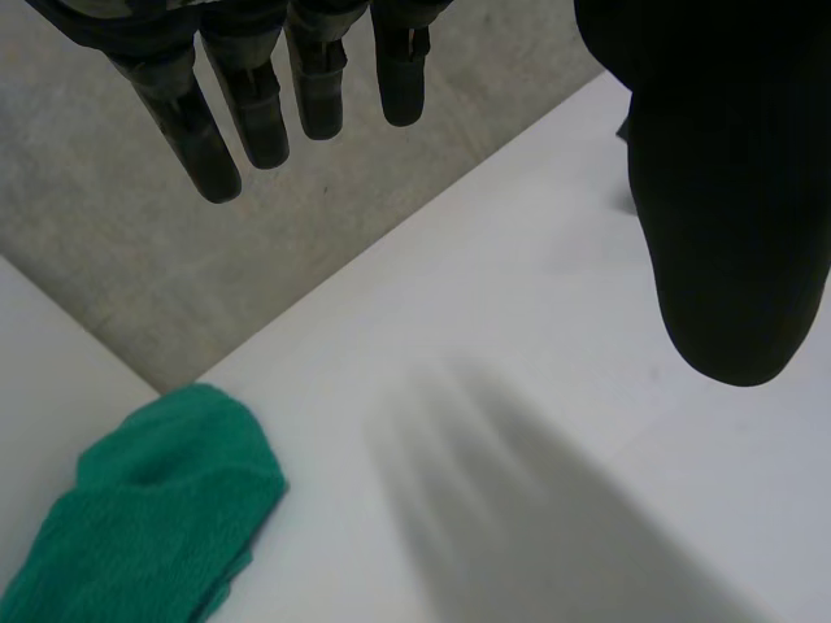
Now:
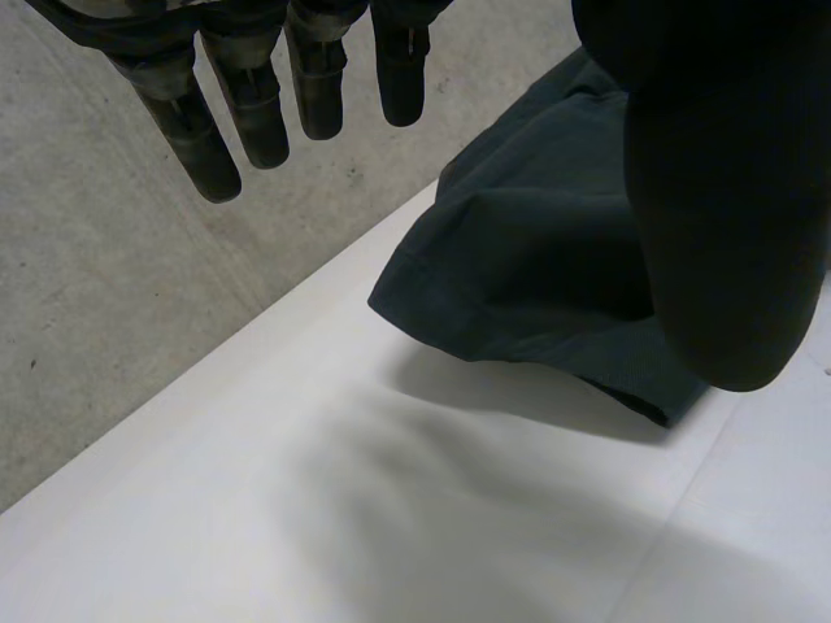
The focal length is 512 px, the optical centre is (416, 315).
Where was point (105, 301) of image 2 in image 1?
[372, 144]
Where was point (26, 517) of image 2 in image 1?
[330, 294]
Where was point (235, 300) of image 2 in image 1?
[465, 147]
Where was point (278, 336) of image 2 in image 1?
[508, 177]
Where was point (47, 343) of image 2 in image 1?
[334, 174]
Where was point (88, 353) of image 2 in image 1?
[360, 184]
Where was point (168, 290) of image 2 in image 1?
[416, 136]
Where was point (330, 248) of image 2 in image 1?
[548, 102]
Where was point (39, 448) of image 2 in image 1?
[328, 252]
